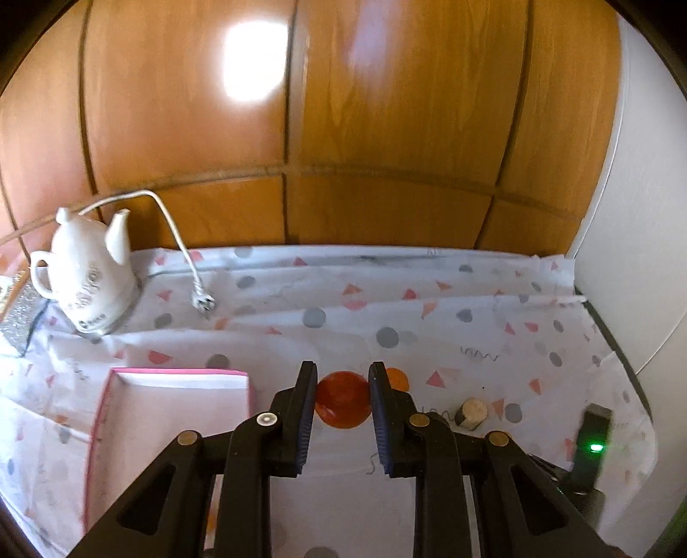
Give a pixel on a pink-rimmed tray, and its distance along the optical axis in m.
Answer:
(171,411), 0.223 m

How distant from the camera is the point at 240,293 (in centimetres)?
37.0

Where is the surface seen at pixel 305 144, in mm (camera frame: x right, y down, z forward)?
(-52, -224, 335)

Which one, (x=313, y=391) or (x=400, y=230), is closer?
(x=313, y=391)

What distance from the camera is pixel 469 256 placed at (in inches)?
19.03

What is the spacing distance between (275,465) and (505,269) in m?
0.570

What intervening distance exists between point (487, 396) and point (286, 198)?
0.410m

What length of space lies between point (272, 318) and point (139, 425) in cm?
21.7

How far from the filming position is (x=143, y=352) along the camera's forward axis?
26.5 centimetres

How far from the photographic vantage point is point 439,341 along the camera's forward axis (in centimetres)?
34.3

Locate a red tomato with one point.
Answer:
(343, 405)

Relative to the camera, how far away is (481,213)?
44.8cm

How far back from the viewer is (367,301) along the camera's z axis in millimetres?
357

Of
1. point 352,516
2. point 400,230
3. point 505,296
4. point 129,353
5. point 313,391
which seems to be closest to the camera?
point 313,391

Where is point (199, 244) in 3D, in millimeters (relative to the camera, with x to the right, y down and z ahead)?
(-251, -97, 410)

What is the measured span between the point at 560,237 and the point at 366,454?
0.694 meters

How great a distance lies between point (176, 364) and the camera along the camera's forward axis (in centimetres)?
26.5

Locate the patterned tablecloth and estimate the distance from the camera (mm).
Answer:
(430, 334), 350 mm

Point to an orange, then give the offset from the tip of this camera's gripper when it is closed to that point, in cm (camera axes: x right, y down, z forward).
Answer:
(398, 378), offset (6.0, 4.8, 13.2)

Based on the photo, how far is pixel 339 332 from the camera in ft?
1.106

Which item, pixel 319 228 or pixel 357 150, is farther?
pixel 319 228
